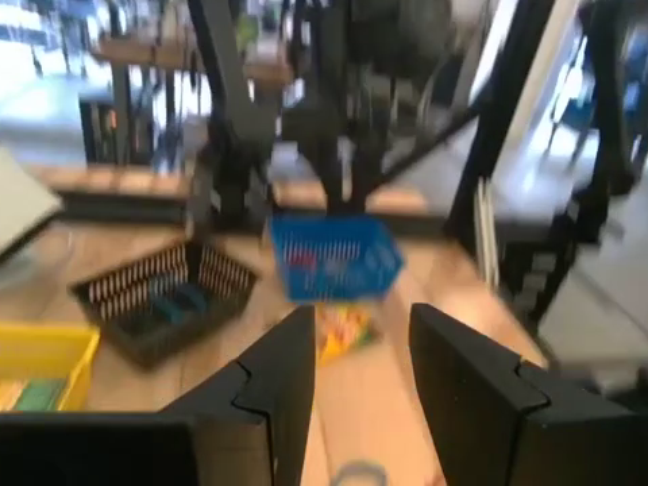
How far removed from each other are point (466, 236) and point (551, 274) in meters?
0.20

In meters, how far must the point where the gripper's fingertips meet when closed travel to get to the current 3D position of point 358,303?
0.43

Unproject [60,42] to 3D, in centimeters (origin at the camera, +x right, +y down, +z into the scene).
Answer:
(-214.4, -163.0, 355.4)

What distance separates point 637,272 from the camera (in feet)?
8.34

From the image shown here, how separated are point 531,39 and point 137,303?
57.3 centimetres

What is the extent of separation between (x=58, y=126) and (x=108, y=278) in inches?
125.54

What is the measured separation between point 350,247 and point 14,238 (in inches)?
15.23

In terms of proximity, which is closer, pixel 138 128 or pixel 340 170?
pixel 340 170

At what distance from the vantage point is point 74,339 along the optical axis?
1.166 feet

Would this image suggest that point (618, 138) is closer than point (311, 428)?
No

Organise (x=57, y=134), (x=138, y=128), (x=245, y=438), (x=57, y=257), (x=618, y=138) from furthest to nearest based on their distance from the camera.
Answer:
1. (x=57, y=134)
2. (x=138, y=128)
3. (x=618, y=138)
4. (x=57, y=257)
5. (x=245, y=438)

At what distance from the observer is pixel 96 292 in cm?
42.6

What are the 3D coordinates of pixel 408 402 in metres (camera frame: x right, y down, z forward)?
(0.081, 0.154, 0.417)

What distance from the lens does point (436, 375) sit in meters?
0.09

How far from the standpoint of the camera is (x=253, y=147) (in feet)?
1.84

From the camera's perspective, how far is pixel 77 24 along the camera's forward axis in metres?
3.48

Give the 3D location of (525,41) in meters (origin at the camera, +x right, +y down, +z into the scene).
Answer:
(0.259, -0.258, 0.555)

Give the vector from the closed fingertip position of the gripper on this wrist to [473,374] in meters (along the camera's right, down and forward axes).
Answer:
(0.013, 0.002, -0.038)

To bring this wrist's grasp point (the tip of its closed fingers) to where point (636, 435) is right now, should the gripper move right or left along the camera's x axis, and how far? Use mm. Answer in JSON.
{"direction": "right", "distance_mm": 17}

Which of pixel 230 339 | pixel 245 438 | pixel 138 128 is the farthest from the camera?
pixel 138 128

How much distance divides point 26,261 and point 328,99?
38.8cm

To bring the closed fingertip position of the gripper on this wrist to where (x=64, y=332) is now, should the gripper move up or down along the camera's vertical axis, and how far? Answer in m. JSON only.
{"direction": "down", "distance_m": 0.053}

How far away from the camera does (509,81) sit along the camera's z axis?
0.58 meters

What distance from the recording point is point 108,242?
0.57m

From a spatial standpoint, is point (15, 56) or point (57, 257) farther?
point (15, 56)

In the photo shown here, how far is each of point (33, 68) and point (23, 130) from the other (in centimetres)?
110.0

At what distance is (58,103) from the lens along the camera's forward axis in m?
3.31
